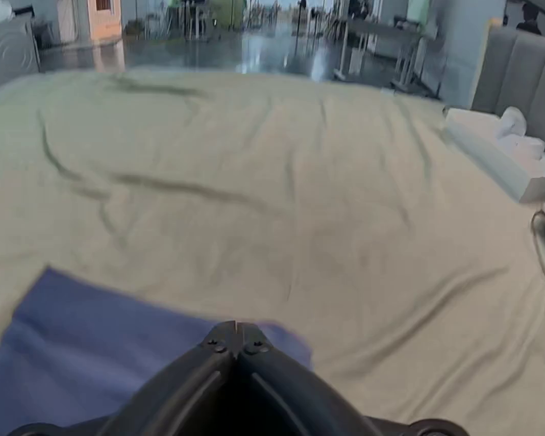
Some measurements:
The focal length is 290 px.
Compare the spot at 415,104 with the spot at 157,245: which one is closer to the camera?
the spot at 157,245
depth from camera for the spot at 471,235
I need it in inches.
14.0 in
How far back from the lens is the spot at 129,10 in inches?
201.9 in
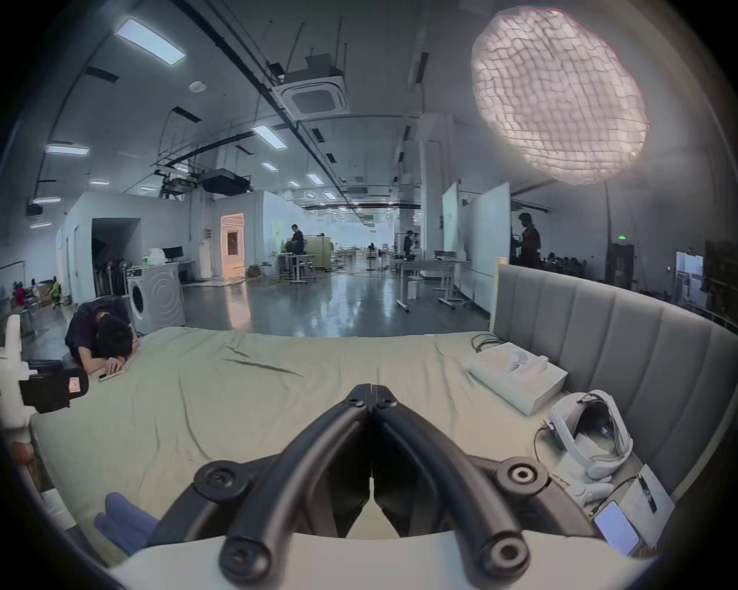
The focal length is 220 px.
Compare the spot at 344,171 with the spot at 360,125: which one is closer to the camera?
the spot at 360,125
depth from camera for the spot at 537,338
I need it in inches.
25.9 in
How far back from the lens is the spot at 216,280 in inches?
235.0 in
